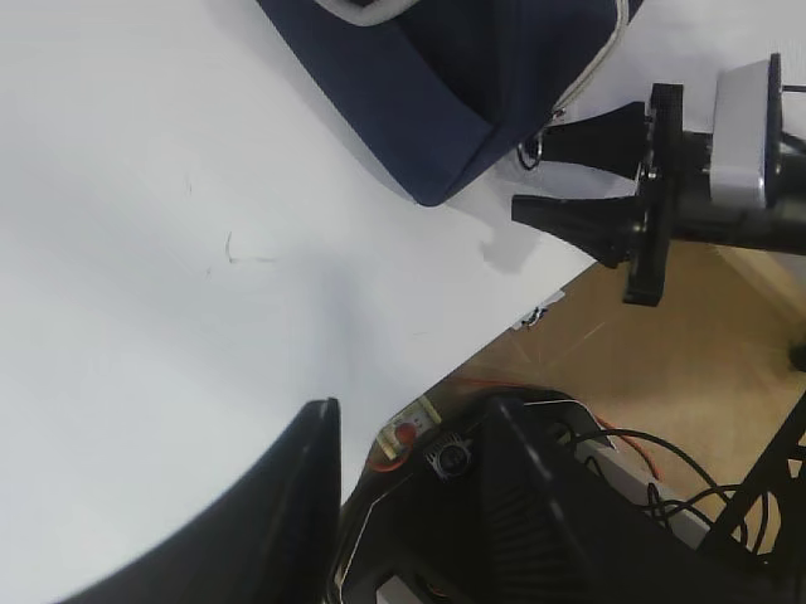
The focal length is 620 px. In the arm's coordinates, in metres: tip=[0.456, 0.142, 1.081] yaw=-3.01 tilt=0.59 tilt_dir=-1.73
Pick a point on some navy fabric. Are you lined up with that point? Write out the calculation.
Navy fabric: pixel (446, 84)
Going straight down, the gripper lands at: (324, 417)
Gap right in the picture: about 0.053 m
Gap up in the picture: about 0.177 m
Picture right, in the arm's axes = (cos(yaw), sin(yaw)) = (cos(-3.01), sin(-3.01)) = (-0.991, -0.131)
Picture up, in the arm's axes = (-sin(yaw), cos(yaw)) = (0.131, -0.991)
Move = gap right * picture right + gap up * picture up = 0.053 * (-0.991, -0.131) + 0.177 * (0.131, -0.991) = (-0.029, -0.182) m
Target = tip + move = (0.456, 0.142) + (-0.029, -0.182) = (0.427, -0.040) m
Distance to move = sqrt((-0.029)^2 + (-0.182)^2) = 0.184 m
Lined up (within 0.02 m)? 0.184 >= 0.02, so no
